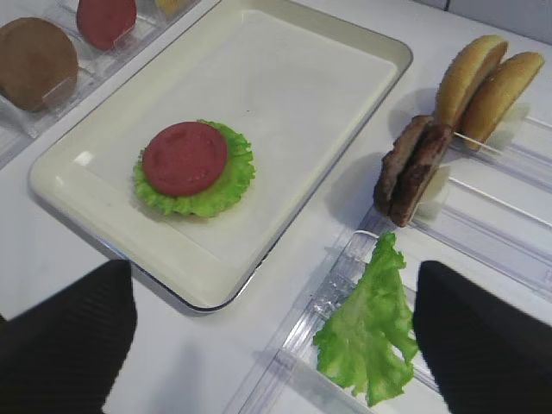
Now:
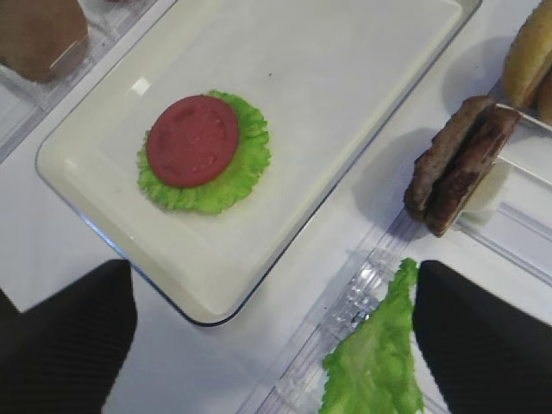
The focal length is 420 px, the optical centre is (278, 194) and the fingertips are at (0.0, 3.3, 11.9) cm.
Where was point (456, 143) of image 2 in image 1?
[412, 145]
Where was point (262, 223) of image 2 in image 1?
[249, 227]
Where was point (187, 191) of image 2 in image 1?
[181, 199]
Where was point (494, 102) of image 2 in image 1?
[434, 120]
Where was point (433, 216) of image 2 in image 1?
[398, 203]
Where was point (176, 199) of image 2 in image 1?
[171, 206]
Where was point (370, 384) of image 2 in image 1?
[363, 334]
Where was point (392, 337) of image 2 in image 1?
[381, 282]
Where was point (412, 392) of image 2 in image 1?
[404, 315]
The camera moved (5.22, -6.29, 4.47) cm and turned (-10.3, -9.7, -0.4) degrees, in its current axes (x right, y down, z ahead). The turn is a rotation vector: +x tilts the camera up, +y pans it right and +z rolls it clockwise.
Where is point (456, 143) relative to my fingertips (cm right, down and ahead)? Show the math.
Same point in image 1: (412, 145)
Lens distortion: small
Corrected for the turn = (412, 145) rotated by (10.3, 9.7, 0.4) degrees = (504, 60)
Disparity in y = 60 − 143 = -83 px
Pixels from centre = 60 − 194 = -134 px
Depth = (focal length × move down − pixels from centre × move ahead) / disparity = (420 × (-6.29) − (-134) × 4.47) / (-83) = (-2641.8 − (-598.98)) / (-83) = -2042.82 / (-83) = 24.6 cm
Right of the camera = (x − centre x) × depth / focal length = (456 − 278) × 24.6 / 420 = 10.4 cm
Down from the camera = (y − centre y) × depth / focal length = (143 − 194) × 24.6 / 420 = -3.0 cm
From the fingertips = (right, down, depth) − fingertips = (10.4, -3.0, 24.6) − (0.0, 3.3, 11.9) = (10.4, -6.3, 12.7) cm
Between the fingers? no
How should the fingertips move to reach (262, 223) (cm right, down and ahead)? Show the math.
Same point in image 1: (249, 227)
Lens distortion: small
Corrected for the turn = (249, 227) rotated by (10.3, 9.7, 0.4) degrees = (321, 151)
Disparity in y = 151 − 223 = -72 px
Pixels from centre = 151 − 194 = -43 px
Depth = (focal length × move down − pixels from centre × move ahead) / disparity = (420 × (-6.29) − (-43) × 4.47) / (-72) = (-2641.8 − (-192.21)) / (-72) = -2449.59 / (-72) = 34.0 cm
Right of the camera = (x − centre x) × depth / focal length = (262 − 278) × 34.0 / 420 = -1.3 cm
Down from the camera = (y − centre y) × depth / focal length = (223 − 194) × 34.0 / 420 = 2.3 cm
From the fingertips = (right, down, depth) − fingertips = (-1.3, 2.3, 34.0) − (0.0, 3.3, 11.9) = (-1.3, -1.0, 22.1) cm
Between the fingers? no
